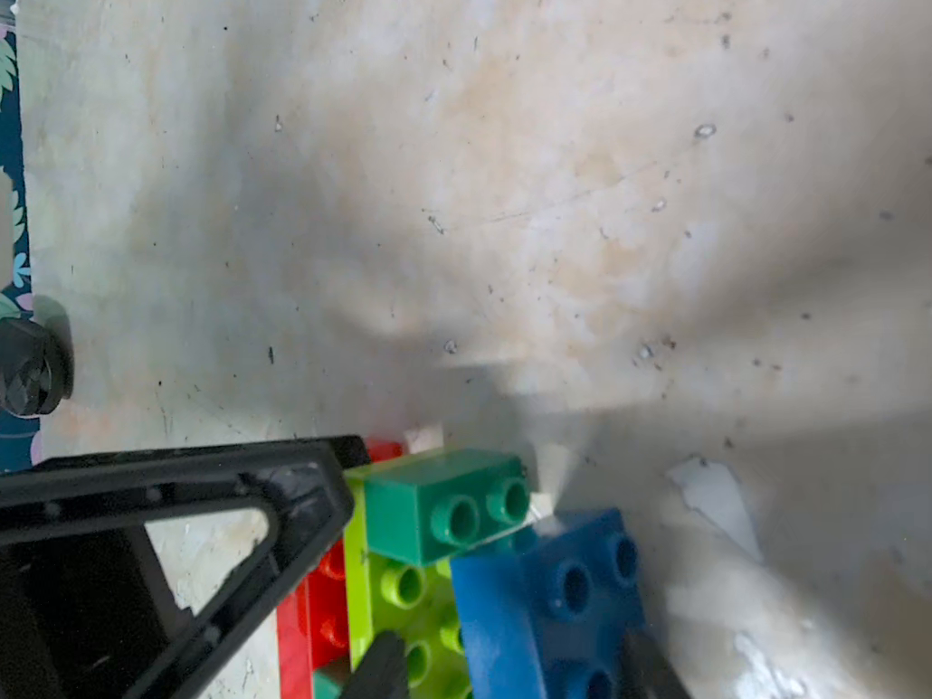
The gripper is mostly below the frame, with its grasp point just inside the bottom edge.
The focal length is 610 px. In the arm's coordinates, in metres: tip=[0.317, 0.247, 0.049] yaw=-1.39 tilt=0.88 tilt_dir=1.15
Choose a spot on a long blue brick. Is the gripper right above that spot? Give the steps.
Long blue brick: at (546, 661)
Where the gripper would land: (527, 646)
Gap right in the picture: about 0.003 m
Gap up in the picture: about -0.002 m
Picture right, in the arm's axes = (cos(yaw), sin(yaw)) = (cos(-1.39), sin(-1.39)) = (0.180, -0.984)
Picture up, in the arm's axes = (-sin(yaw), cos(yaw)) = (0.984, 0.180)
Move = gap right * picture right + gap up * picture up = 0.003 * (0.180, -0.984) + (-0.002) * (0.984, 0.180) = (-0.001, -0.003) m
New position = tip + move = (0.317, 0.247) + (-0.001, -0.003) = (0.316, 0.244) m
Length of the move = sqrt((-0.001)^2 + (-0.003)^2) = 0.003 m
Lined up (within 0.02 m)? 0.003 < 0.02, so yes
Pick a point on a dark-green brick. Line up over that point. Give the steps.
Dark-green brick: at (442, 507)
Where the gripper would land: (527, 646)
Gap right in the picture: about -0.026 m
Gap up in the picture: about 0.015 m
Picture right, in the arm's axes = (cos(yaw), sin(yaw)) = (cos(-1.39), sin(-1.39)) = (0.180, -0.984)
Picture up, in the arm's axes = (-sin(yaw), cos(yaw)) = (0.984, 0.180)
Move = gap right * picture right + gap up * picture up = -0.026 * (0.180, -0.984) + 0.015 * (0.984, 0.180) = (0.010, 0.028) m
New position = tip + move = (0.317, 0.247) + (0.010, 0.028) = (0.327, 0.275) m
Length of the move = sqrt(0.010^2 + 0.028^2) = 0.030 m
Lined up before the move (within 0.02 m)? 0.030 >= 0.02, so no
